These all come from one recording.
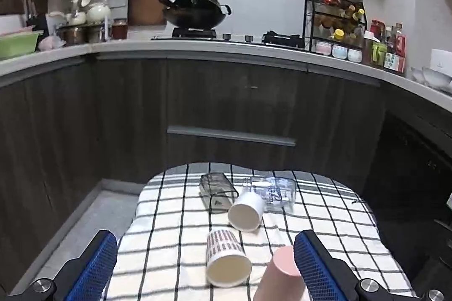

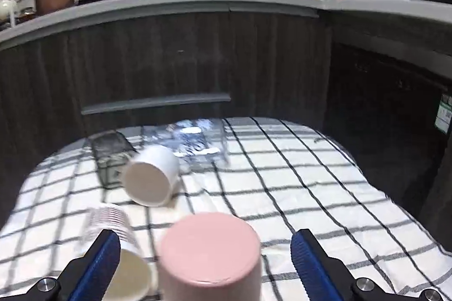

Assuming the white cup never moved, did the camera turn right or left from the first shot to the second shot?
right
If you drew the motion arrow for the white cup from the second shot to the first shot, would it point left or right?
right
